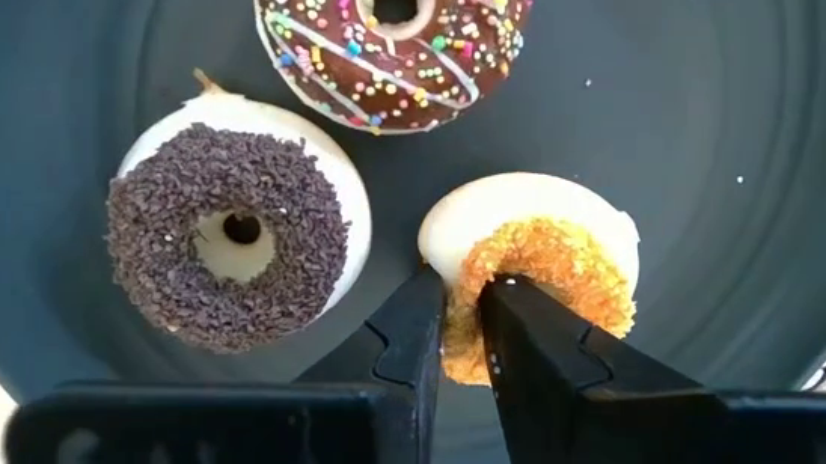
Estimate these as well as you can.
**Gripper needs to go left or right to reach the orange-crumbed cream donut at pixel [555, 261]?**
right

